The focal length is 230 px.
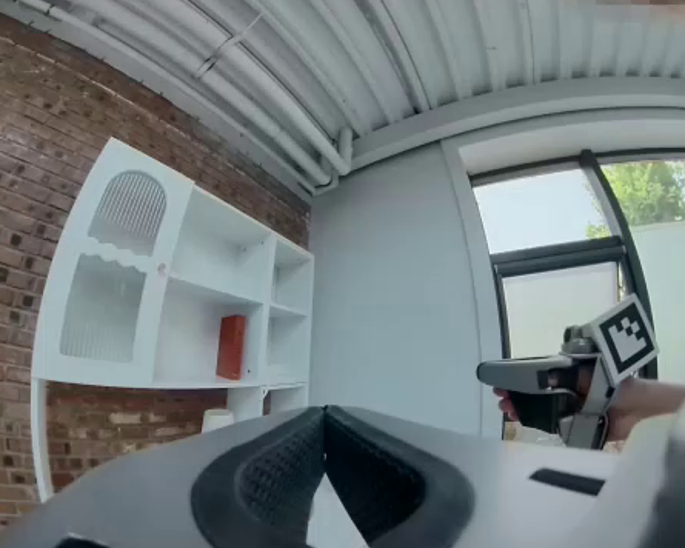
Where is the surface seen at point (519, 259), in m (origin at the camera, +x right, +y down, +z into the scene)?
(1.059, -0.109, 1.226)

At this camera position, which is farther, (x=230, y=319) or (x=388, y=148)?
(x=388, y=148)

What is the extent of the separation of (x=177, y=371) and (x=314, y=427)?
918 millimetres

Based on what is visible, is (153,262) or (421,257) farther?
(421,257)

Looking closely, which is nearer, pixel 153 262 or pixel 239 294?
pixel 153 262

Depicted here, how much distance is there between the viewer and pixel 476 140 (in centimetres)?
129.9

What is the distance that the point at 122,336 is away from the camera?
42.1cm

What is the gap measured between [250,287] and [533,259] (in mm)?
1552

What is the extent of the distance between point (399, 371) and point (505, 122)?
1695 millimetres

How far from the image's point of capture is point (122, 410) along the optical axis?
1.732ft

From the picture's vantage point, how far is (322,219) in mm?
1749

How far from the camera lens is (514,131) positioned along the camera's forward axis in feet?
3.897

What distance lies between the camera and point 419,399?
102.0 centimetres

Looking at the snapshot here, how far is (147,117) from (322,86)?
102.4cm

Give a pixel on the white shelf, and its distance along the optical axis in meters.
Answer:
[188,242], 0.850 meters

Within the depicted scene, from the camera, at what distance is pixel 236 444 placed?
6.3 centimetres

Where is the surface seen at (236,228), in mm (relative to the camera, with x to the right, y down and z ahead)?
(-447, -200, 926)

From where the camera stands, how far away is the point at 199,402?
79.3 centimetres
